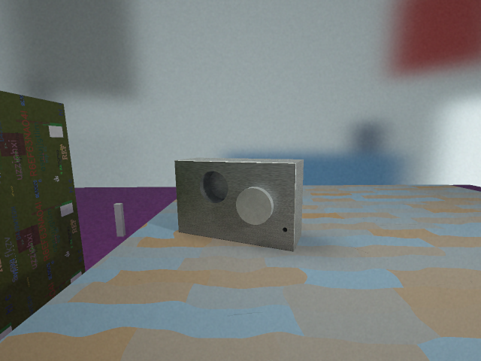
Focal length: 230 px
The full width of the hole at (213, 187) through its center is 4.2 cm.
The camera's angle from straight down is 81°.
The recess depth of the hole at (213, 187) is 2.5 cm.
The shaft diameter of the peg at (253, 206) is 4.4 cm.
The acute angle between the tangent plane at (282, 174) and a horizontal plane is 90°.
